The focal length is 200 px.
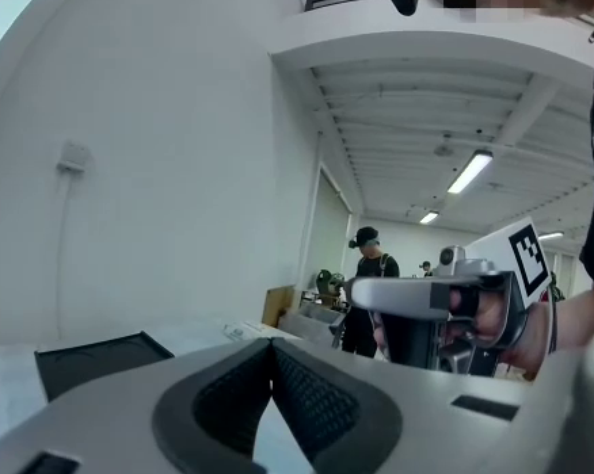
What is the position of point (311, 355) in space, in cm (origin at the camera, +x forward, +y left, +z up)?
(9.2, -0.8, -5.8)

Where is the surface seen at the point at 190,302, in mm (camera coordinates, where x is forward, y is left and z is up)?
(895, 519, -330)

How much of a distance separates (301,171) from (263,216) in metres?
0.796

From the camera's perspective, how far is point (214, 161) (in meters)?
0.932

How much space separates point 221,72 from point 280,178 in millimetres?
870

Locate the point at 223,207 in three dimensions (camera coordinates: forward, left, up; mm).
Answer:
(1039, 392, 159)

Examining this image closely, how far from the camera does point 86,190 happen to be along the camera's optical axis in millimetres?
427

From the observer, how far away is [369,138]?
100.49 inches

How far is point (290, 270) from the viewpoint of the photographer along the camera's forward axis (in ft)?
6.690

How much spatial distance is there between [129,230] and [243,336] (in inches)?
21.64

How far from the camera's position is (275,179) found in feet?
5.024

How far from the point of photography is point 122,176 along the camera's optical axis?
1.755ft

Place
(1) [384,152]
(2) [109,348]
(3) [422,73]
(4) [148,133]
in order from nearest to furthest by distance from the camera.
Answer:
(2) [109,348] < (4) [148,133] < (3) [422,73] < (1) [384,152]

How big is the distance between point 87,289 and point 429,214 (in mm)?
5420

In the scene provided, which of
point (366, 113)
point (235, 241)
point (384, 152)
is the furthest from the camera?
point (384, 152)

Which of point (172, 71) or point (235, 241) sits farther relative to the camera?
point (235, 241)

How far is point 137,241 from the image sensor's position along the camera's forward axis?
621 mm

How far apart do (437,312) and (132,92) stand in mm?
951

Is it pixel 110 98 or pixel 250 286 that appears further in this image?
pixel 250 286

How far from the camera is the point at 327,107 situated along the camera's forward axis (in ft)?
6.838

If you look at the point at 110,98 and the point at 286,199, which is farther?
the point at 286,199

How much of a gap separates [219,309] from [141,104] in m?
1.090

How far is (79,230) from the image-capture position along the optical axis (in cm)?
42.1
